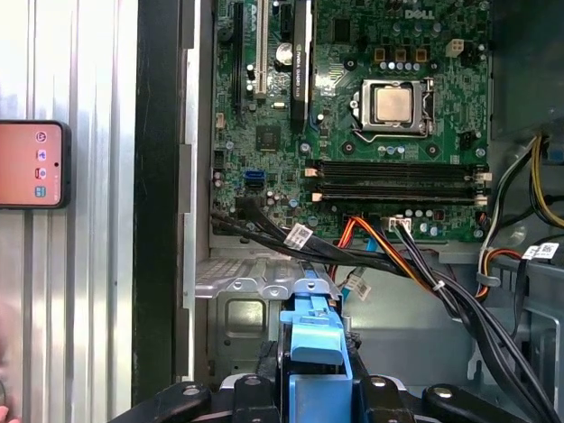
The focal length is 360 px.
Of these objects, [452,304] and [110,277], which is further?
[110,277]

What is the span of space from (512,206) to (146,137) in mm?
321

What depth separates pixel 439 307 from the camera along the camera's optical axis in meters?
0.334

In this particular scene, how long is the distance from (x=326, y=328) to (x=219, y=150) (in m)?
0.224

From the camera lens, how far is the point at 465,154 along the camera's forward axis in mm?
317

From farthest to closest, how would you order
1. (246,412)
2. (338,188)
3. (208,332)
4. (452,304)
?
(208,332) → (338,188) → (452,304) → (246,412)

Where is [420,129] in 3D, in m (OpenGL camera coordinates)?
(0.123, 0.072, -0.314)

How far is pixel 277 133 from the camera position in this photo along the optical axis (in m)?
0.315

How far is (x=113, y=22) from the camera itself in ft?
1.096

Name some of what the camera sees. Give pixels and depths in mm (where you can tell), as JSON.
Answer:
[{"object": "phone", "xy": [27, 162], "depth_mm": 319}, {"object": "bare metal drive cage", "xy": [253, 298]}]

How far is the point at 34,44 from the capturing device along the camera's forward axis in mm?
332

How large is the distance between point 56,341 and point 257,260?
0.211 metres

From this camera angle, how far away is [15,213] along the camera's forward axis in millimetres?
333

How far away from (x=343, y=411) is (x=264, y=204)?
217 mm

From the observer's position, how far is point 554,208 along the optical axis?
0.325 metres

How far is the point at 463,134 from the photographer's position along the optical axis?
312 mm

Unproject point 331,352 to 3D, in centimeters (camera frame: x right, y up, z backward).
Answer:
(1.6, -4.5, -11.4)

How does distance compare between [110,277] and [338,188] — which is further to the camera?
[110,277]
